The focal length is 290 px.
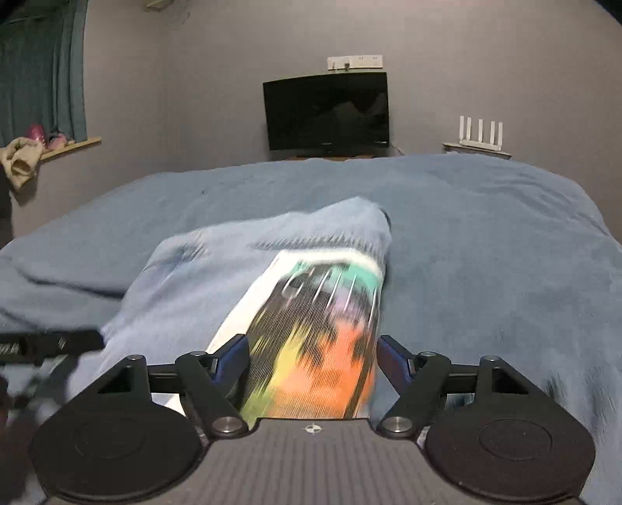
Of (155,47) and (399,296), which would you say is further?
(155,47)

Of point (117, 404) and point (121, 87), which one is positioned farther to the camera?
point (121, 87)

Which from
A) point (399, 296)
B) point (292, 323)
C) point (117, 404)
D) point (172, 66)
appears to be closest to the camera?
point (117, 404)

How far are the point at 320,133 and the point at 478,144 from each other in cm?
109.0

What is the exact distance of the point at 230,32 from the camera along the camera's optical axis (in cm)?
176.5

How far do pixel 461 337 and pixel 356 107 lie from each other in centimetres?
185.1

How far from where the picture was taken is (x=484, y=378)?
71 millimetres

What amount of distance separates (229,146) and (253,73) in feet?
2.133

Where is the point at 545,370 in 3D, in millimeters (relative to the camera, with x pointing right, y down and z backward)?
(179, 80, -154)

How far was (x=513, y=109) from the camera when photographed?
1.375 meters

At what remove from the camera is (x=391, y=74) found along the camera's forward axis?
62.46 inches

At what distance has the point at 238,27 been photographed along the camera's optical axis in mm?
1729

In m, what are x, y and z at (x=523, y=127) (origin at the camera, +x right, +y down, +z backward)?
(1.446, -0.939, -1.400)

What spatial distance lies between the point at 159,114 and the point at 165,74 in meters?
0.458

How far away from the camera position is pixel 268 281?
0.703 feet

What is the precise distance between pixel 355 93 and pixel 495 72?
3.331 feet

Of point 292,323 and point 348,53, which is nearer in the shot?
point 292,323

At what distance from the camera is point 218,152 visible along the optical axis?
87.79 inches

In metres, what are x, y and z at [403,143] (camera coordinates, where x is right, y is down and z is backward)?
(0.628, -0.828, -1.762)

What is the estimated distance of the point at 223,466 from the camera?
0.041 metres

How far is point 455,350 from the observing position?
208mm

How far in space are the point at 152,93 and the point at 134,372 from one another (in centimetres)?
292.3

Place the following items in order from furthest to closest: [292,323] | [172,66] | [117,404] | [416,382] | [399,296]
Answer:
[172,66]
[399,296]
[292,323]
[416,382]
[117,404]
